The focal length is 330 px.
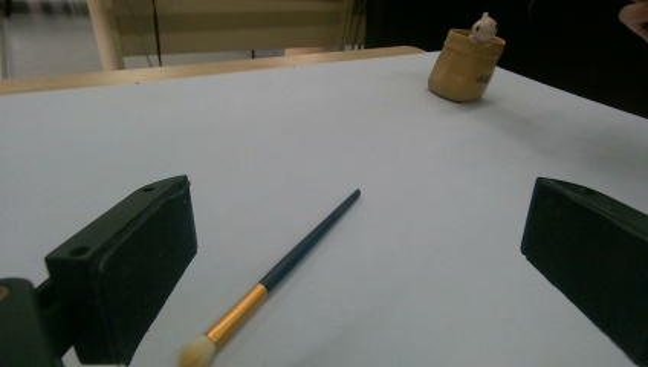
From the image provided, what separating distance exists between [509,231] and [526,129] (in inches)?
8.62

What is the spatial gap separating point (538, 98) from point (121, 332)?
58.7 centimetres

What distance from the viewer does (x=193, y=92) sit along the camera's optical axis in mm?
350

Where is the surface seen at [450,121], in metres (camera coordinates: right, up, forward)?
(0.147, 0.072, 0.384)

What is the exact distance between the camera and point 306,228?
212mm

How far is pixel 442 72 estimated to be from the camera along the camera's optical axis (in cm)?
43.1

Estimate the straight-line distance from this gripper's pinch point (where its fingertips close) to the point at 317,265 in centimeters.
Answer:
9.0

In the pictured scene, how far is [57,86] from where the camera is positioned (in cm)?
35.8

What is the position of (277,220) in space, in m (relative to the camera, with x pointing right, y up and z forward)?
(-0.030, -0.024, 0.213)

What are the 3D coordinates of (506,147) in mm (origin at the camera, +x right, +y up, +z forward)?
(195, 38, 351)

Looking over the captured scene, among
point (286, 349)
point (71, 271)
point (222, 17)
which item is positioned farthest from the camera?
point (222, 17)

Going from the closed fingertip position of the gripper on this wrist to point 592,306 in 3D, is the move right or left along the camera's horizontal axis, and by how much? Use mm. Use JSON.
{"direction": "right", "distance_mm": 51}

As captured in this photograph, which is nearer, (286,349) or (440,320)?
(286,349)

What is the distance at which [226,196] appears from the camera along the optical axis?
0.225m

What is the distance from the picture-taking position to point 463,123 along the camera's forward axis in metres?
0.387

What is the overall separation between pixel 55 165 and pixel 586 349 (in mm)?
339

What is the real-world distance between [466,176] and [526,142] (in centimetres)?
13.1

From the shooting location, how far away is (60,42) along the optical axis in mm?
2241

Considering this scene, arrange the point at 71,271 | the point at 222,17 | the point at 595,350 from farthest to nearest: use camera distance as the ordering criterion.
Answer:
1. the point at 222,17
2. the point at 595,350
3. the point at 71,271

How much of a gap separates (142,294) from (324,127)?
273 mm

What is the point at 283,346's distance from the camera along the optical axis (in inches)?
5.90

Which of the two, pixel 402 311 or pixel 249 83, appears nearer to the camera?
pixel 402 311

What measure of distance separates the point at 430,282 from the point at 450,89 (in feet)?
1.032

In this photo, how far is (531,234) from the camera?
9.0cm

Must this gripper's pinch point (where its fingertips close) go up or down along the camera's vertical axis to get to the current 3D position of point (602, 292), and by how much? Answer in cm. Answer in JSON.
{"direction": "down", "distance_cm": 2.2}

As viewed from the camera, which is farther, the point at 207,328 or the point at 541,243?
the point at 207,328

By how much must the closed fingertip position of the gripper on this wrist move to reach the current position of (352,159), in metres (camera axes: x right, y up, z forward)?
(0.015, 0.022, 0.175)
